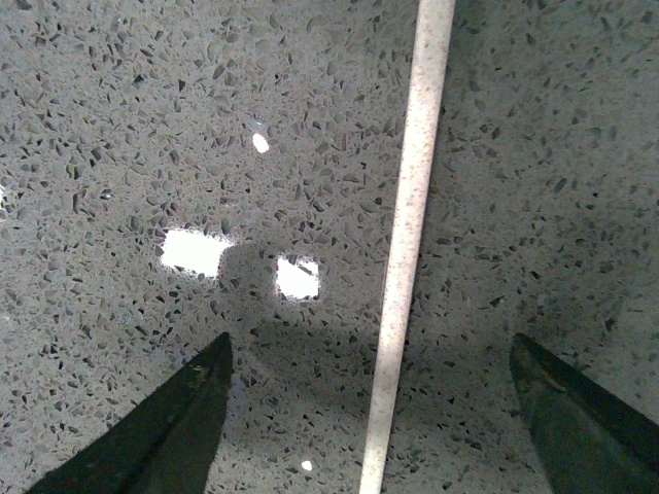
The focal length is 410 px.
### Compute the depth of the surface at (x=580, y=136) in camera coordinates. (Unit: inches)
Looks like 3.5 in.

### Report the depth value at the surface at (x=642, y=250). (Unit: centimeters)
9.2 cm from the camera.

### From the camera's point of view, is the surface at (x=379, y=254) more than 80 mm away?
yes

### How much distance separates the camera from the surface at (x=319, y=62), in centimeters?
I'd say 8.9 cm.

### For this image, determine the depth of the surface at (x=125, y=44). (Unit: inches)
Roughly 3.6 in.

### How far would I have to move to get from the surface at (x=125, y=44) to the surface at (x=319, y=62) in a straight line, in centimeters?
~4.5 cm

